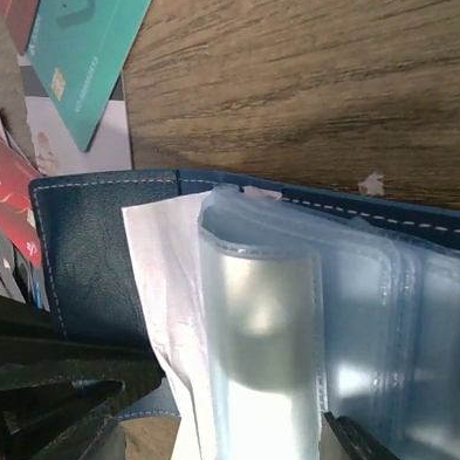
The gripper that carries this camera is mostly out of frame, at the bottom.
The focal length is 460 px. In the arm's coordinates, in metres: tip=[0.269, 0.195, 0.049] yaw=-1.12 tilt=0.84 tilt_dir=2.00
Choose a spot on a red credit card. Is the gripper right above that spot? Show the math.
Red credit card: at (23, 20)
Spot straight below the gripper: (265, 414)
Error right in the image: about -0.154 m
Error up in the image: about 0.090 m
Image right, in the arm's axes = (cos(yaw), sin(yaw)) = (cos(-1.12), sin(-1.12)) = (0.436, -0.900)
Image up, in the arm's axes = (-sin(yaw), cos(yaw)) = (0.900, 0.436)
Move = error right * image right + error up * image up = -0.154 * (0.436, -0.900) + 0.090 * (0.900, 0.436) = (0.014, 0.178) m
Target = tip + move = (0.269, 0.195) + (0.014, 0.178) = (0.283, 0.373) m
Length of the move = sqrt(0.014^2 + 0.178^2) = 0.179 m
Lined up (within 0.02 m)? 0.179 >= 0.02, so no
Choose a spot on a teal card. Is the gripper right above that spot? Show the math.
Teal card: at (83, 34)
Spot straight below the gripper: (265, 414)
Error right in the image: about -0.108 m
Error up in the image: about 0.083 m
Image right, in the arm's axes = (cos(yaw), sin(yaw)) = (cos(-1.12), sin(-1.12)) = (0.436, -0.900)
Image up, in the arm's axes = (-sin(yaw), cos(yaw)) = (0.900, 0.436)
Move = error right * image right + error up * image up = -0.108 * (0.436, -0.900) + 0.083 * (0.900, 0.436) = (0.028, 0.133) m
Target = tip + move = (0.269, 0.195) + (0.028, 0.133) = (0.297, 0.328) m
Length of the move = sqrt(0.028^2 + 0.133^2) = 0.136 m
Lined up (within 0.02 m)? 0.136 >= 0.02, so no
